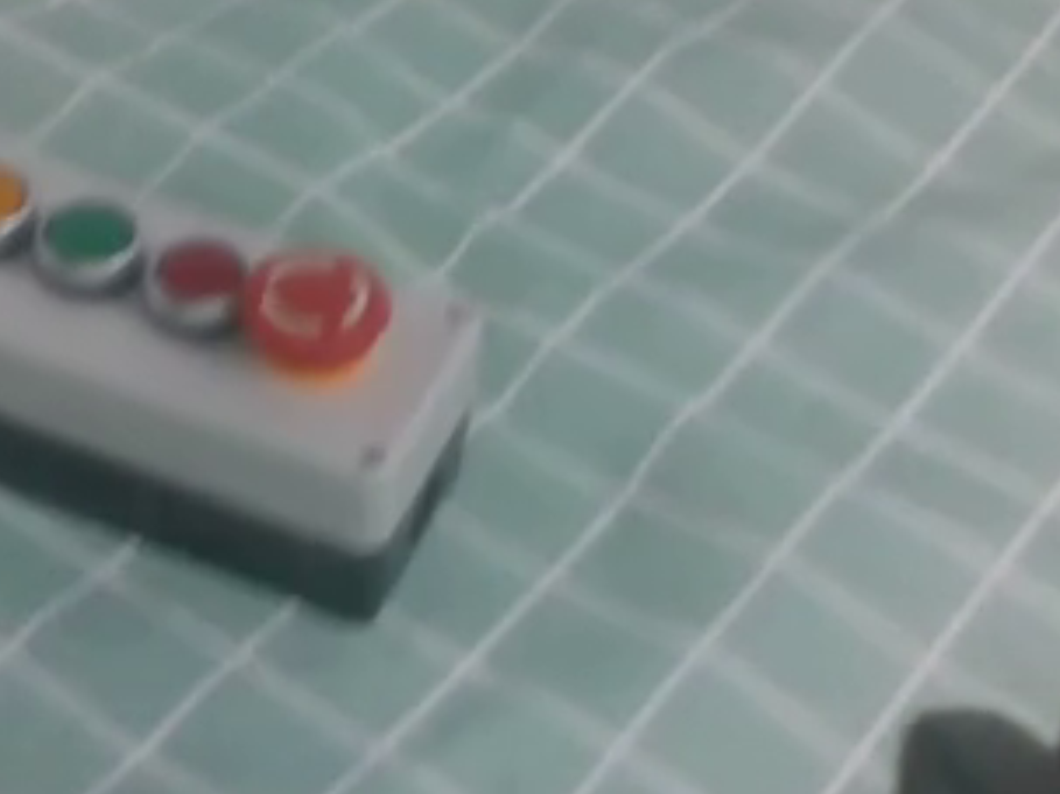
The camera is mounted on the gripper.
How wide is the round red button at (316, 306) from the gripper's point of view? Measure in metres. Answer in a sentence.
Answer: In reality, the round red button at (316, 306) is 0.04 metres wide.
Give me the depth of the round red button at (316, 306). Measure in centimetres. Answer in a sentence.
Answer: Looking through the camera, the round red button at (316, 306) is about 54 centimetres away.
